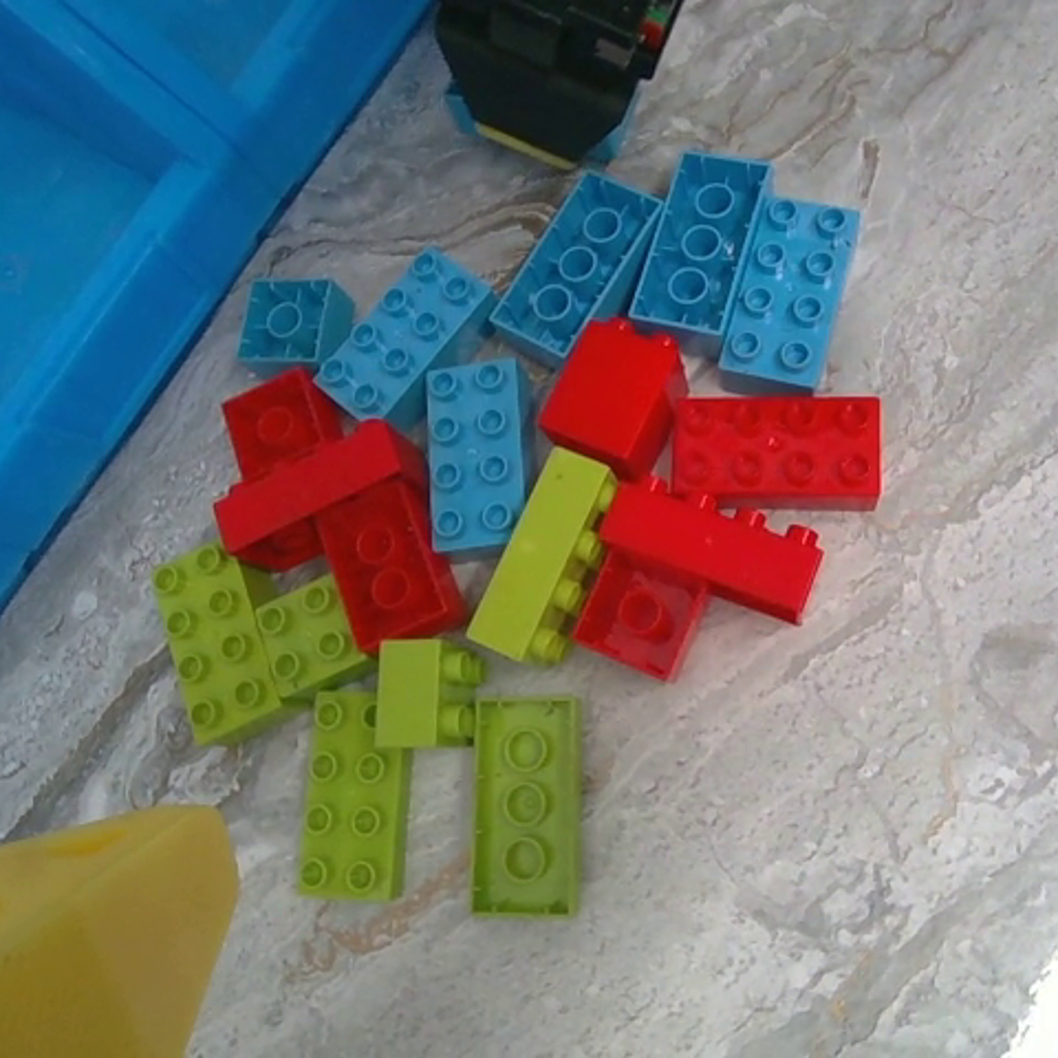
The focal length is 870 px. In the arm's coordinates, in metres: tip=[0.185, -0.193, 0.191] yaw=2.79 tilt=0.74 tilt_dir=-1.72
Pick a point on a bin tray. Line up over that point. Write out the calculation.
Bin tray: pixel (62, 265)
Going straight down, the gripper lands at: (765, 803)
Gap right in the image ≈ -0.277 m
Gap up in the image ≈ 0.208 m
Image right, in the arm's axes = (cos(yaw), sin(yaw)) = (cos(2.79), sin(2.79)) = (-0.939, 0.344)
Image up, in the arm's axes = (-sin(yaw), cos(yaw)) = (-0.344, -0.939)
Move = gap right · image right + gap up · image up = -0.277 · (-0.939, 0.344) + 0.208 · (-0.344, -0.939) = (0.189, -0.291) m
Target = tip + move = (0.185, -0.193) + (0.189, -0.291) = (0.374, -0.484) m
Distance to move = √(0.189² + (-0.291)²) = 0.347 m
Already lined up (within 0.02 m)? 0.347 ≥ 0.02, so no
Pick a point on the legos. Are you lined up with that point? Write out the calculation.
Legos: pixel (536, 508)
Going straight down, the gripper lands at: (765, 803)
Gap right in the image ≈ -0.064 m
Gap up in the image ≈ 0.086 m
Image right, in the arm's axes = (cos(yaw), sin(yaw)) = (cos(2.79), sin(2.79)) = (-0.939, 0.344)
Image up, in the arm's axes = (-sin(yaw), cos(yaw)) = (-0.344, -0.939)
Move = gap right · image right + gap up · image up = -0.064 · (-0.939, 0.344) + 0.086 · (-0.344, -0.939) = (0.031, -0.103) m
Target = tip + move = (0.185, -0.193) + (0.031, -0.103) = (0.216, -0.296) m
Distance to move = √(0.031² + (-0.103)²) = 0.108 m
Lined up (within 0.02 m)? 0.108 ≥ 0.02, so no
